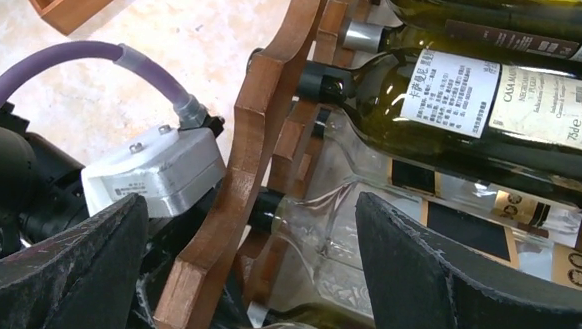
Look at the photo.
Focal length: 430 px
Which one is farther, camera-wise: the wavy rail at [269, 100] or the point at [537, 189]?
The point at [537, 189] is more distant.

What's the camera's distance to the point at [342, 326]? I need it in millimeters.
356 millimeters.

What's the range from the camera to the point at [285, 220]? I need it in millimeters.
Approximately 282 millimeters.

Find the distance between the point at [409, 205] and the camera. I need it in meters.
Estimated at 0.259 meters.

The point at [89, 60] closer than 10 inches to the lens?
no

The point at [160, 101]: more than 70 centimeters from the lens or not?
no

